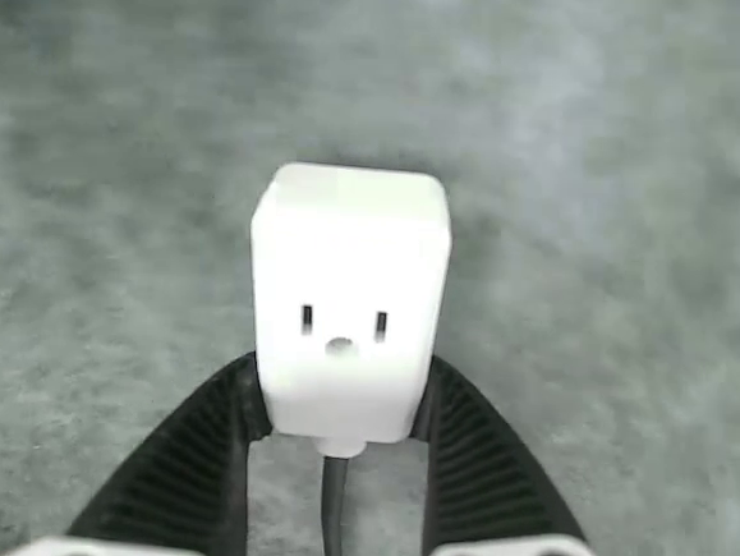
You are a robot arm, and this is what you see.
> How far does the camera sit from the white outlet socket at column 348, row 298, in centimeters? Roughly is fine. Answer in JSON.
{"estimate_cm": 10}
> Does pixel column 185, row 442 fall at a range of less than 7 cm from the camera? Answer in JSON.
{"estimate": false}
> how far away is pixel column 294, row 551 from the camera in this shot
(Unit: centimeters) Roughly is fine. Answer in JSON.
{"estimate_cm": 15}
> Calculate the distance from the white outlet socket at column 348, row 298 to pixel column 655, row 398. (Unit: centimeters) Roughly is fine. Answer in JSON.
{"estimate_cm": 8}
